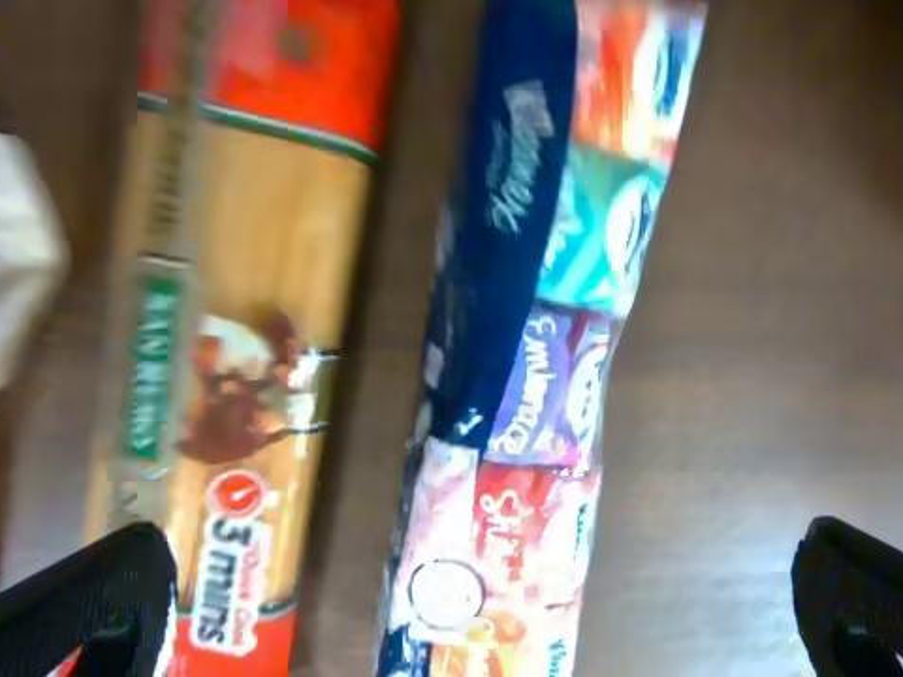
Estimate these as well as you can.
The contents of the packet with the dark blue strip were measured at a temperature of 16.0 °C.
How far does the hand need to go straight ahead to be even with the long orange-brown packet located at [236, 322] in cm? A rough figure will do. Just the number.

12

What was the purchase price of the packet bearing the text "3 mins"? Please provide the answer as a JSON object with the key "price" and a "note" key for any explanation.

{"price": null, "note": "The purchase price cannot be determined from the photo."}

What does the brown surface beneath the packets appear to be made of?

It appears to be wood.

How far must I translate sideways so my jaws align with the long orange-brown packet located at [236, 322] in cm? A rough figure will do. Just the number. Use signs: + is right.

-9

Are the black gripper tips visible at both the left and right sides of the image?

Yes, they are.

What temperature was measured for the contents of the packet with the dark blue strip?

The contents were measured at 16.0 °C.

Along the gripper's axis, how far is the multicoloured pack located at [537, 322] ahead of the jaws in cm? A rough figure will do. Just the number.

11

